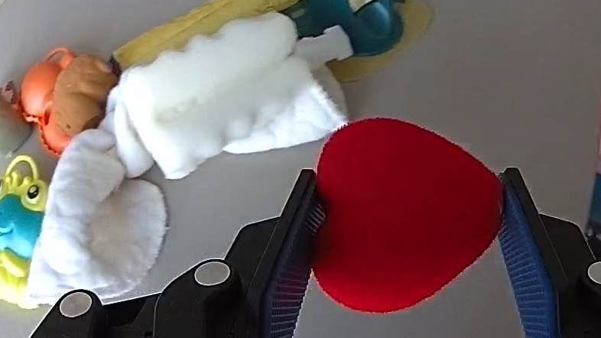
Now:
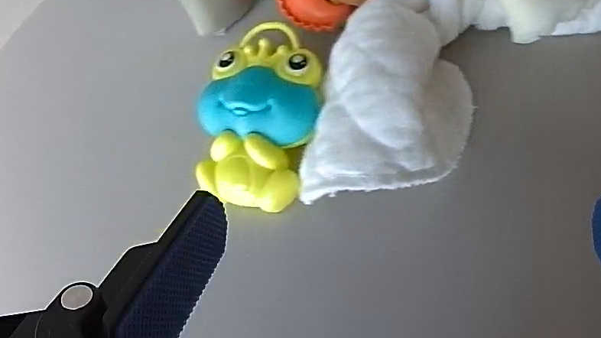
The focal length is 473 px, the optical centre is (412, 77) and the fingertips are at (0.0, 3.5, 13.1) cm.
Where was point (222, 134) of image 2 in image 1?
out of view
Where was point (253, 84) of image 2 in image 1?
[5, 210]
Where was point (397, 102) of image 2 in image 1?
[64, 238]
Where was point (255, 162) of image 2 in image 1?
[9, 271]
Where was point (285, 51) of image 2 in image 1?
[28, 182]
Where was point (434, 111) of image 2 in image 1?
[110, 240]
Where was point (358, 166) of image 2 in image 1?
[44, 286]
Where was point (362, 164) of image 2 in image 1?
[46, 284]
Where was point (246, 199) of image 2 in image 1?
[11, 297]
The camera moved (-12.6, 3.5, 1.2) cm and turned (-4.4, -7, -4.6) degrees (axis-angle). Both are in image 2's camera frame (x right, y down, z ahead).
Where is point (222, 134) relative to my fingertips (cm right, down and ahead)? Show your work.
Same point in image 1: out of view, so can't triangulate
Depth: about 17.8 cm
Right of the camera: about -7.6 cm
Down from the camera: about 2.3 cm
Offset = (right, down, depth) - fingertips = (-7.6, 2.3, 17.8) - (0.0, 3.5, 13.1) = (-7.6, -1.2, 4.7) cm
Would closing now pinch that exact spot? no
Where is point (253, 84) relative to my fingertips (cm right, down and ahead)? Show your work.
Same point in image 1: (5, 210)
Lens distortion: too large to triangulate
Depth: about 18.2 cm
Right of the camera: about -6.4 cm
Down from the camera: about 0.3 cm
Offset = (right, down, depth) - fingertips = (-6.4, 0.3, 18.2) - (0.0, 3.5, 13.1) = (-6.4, -3.2, 5.1) cm
Would closing now pinch that exact spot? no
